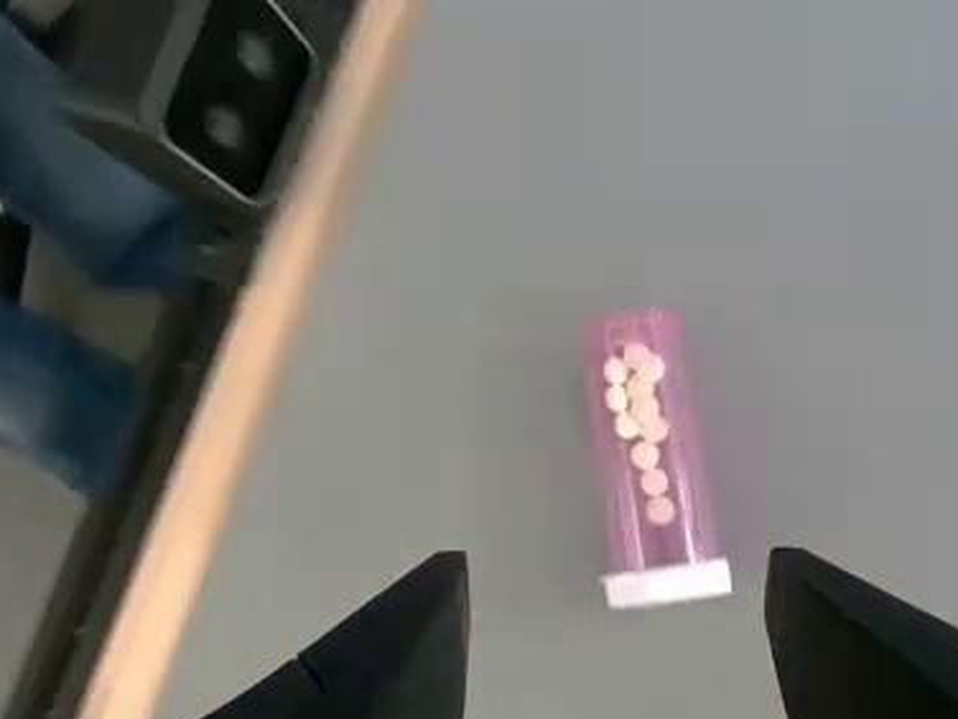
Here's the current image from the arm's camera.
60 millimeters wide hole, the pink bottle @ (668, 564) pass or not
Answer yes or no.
Yes.
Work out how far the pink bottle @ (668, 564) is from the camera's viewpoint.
196 millimeters.
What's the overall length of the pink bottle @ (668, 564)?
70 millimeters.
